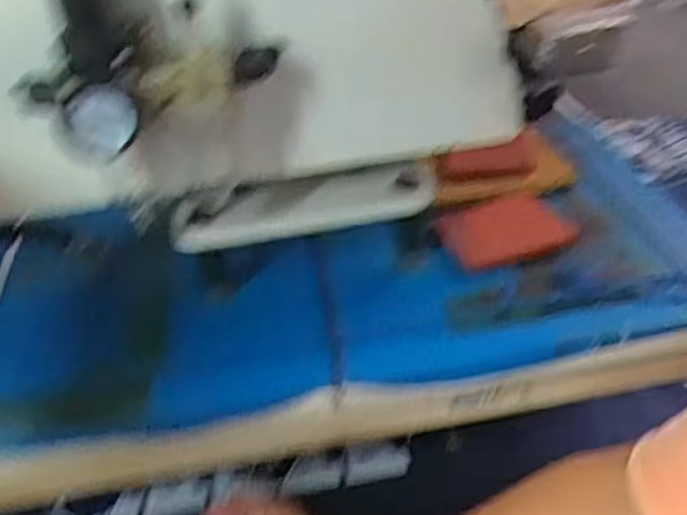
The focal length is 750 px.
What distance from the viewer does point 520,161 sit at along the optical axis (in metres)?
0.652

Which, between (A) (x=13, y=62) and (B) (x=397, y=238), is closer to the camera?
(A) (x=13, y=62)

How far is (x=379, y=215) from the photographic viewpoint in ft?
1.762

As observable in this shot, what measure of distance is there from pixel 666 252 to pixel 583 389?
0.131m

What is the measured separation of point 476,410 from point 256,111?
9.61 inches

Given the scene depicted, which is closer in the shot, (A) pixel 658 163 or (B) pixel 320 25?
(B) pixel 320 25

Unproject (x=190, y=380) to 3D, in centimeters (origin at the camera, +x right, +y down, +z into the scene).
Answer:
(-10.4, 8.4, 50.6)

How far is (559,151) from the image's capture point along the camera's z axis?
2.155ft

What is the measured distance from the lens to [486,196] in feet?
2.129

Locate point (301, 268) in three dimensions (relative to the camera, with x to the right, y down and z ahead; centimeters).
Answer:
(-3.1, 0.8, 56.0)

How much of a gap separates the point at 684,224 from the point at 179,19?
410 millimetres

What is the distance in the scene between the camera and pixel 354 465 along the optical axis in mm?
573

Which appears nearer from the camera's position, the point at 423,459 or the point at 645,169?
the point at 423,459

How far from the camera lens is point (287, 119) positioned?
494mm

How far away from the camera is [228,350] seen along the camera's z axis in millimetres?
521

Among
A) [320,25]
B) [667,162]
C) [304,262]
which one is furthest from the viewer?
[667,162]

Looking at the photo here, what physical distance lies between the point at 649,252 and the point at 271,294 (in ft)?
0.938

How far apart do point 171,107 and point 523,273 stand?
277 millimetres

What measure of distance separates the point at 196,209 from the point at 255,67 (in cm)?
11.7

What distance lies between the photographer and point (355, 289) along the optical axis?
55.2cm

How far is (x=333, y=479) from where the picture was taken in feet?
1.878

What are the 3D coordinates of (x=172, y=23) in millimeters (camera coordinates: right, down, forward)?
(-96, -131, 427)

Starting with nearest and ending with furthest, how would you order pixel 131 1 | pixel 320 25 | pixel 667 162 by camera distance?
1. pixel 131 1
2. pixel 320 25
3. pixel 667 162
